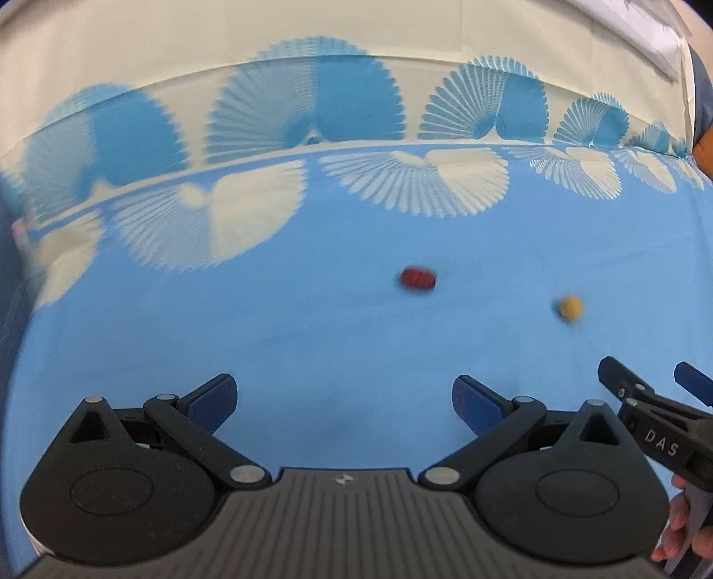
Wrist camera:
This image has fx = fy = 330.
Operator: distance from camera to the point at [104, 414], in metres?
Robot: 0.073 metres
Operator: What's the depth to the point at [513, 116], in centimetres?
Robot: 44.9 centimetres
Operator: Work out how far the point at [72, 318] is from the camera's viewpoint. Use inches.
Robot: 11.7 inches
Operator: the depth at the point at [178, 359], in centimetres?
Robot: 27.6 centimetres
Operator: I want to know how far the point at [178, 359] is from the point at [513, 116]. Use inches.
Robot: 23.5 inches
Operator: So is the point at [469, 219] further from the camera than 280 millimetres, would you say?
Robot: Yes
